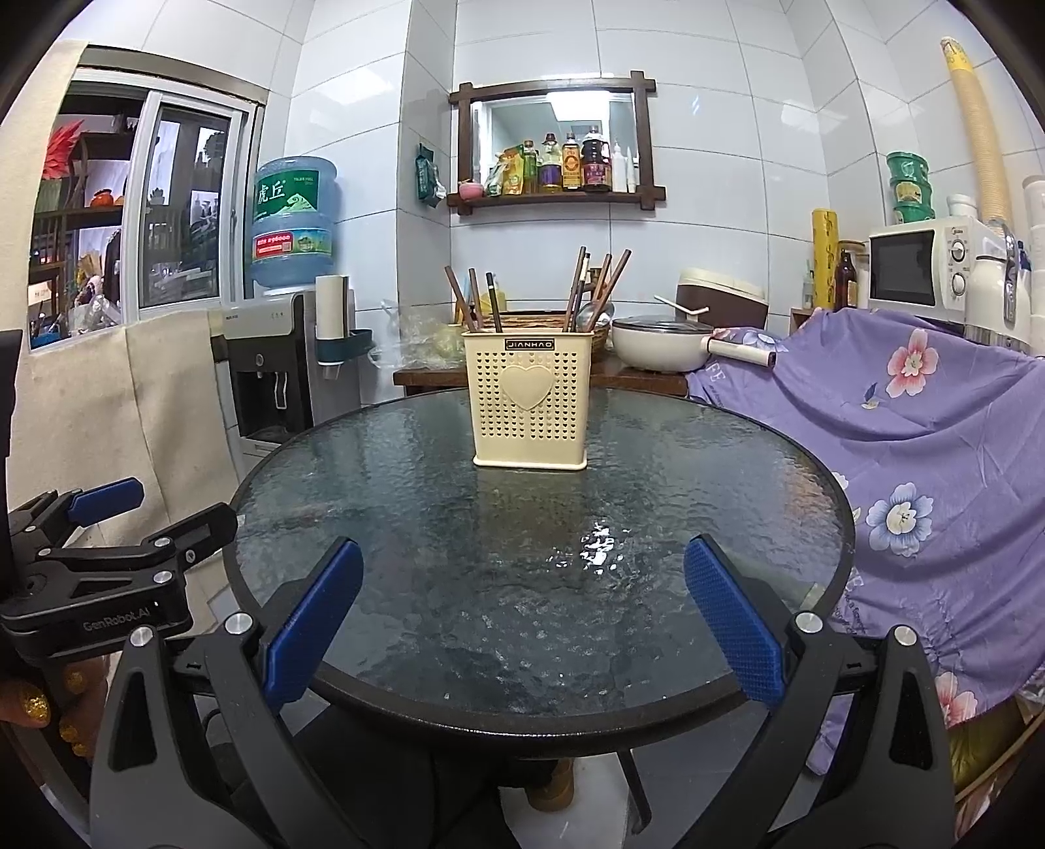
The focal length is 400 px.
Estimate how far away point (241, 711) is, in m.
0.042
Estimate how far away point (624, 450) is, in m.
0.519
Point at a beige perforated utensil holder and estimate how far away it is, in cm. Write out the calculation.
Pixel: (528, 379)
Edges: (522, 468), (528, 329)
Size in pixels = sqrt((528 - 522)**2 + (468 - 329)**2) = 139 px
Physical size ~ 16.0 cm
Depth = focal length * physical size / size in pixels = 400 * 16.0 / 139 = 46.0 cm
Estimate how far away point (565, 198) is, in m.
1.222
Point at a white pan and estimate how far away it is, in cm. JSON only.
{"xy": [654, 343], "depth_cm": 93.9}
